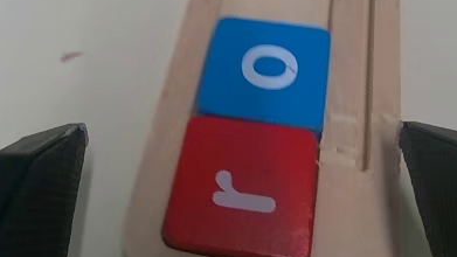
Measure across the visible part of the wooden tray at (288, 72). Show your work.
Actual size ≈ 6.1 cm
Edge pixels: (170, 65), (398, 80)
Size in the image = √((398 - 170)² + (80 - 65)²) = 228 px
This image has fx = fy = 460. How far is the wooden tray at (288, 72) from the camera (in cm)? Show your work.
Depth = focal length · actual size / size in the image = 460 · 6.1 / 228 = 12.3 cm
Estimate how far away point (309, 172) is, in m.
0.102
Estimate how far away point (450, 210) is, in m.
0.087
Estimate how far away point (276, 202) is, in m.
0.099
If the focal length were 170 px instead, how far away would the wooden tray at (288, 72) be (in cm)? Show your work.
Depth = focal length · actual size / size in the image = 170 · 6.1 / 228 = 4.5 cm
